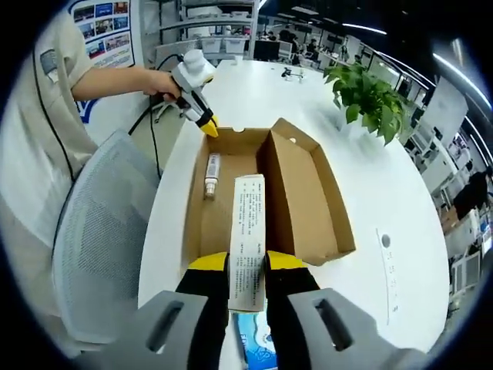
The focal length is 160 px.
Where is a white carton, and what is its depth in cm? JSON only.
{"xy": [247, 247], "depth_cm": 11.8}
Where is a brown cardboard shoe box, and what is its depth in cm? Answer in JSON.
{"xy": [306, 221], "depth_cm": 26.5}
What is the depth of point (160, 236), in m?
0.289
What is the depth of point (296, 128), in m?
0.380
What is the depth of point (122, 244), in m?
0.247
